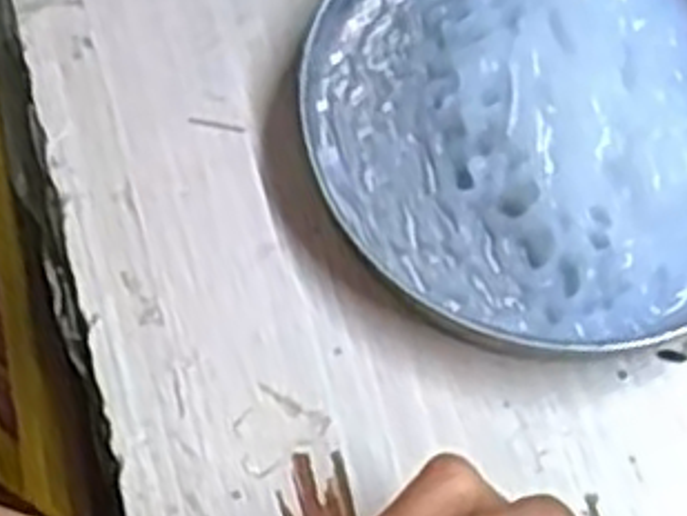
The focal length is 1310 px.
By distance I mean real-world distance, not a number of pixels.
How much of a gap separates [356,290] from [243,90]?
0.230 feet

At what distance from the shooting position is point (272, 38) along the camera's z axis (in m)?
0.394

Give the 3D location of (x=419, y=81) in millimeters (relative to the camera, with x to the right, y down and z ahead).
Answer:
(22, -52, 384)

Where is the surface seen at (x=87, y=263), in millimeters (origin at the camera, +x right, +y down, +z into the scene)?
(-70, 2, 363)

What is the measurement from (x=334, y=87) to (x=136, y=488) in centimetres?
12.9

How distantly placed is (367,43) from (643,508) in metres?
0.158

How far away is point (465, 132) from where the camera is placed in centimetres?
37.7

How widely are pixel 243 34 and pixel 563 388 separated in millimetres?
142

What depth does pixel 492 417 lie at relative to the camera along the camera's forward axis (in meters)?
0.350

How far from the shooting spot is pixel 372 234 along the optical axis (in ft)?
1.210

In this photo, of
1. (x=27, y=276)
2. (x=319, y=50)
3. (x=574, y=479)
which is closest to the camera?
(x=574, y=479)

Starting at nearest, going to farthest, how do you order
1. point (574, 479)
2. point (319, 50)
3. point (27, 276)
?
point (574, 479)
point (319, 50)
point (27, 276)

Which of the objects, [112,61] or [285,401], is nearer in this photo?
[285,401]

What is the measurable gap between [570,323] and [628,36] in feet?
0.276

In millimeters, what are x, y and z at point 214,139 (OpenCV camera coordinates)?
(-37, -34, 381)

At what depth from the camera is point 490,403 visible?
352 mm

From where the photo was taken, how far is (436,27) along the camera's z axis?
39.0cm

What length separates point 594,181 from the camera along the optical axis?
1.178 ft

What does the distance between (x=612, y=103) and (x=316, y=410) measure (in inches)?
4.61

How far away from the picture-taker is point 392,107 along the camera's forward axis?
38.4cm

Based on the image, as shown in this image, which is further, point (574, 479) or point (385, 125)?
point (385, 125)

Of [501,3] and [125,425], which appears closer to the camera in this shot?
[125,425]

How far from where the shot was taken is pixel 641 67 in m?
0.367
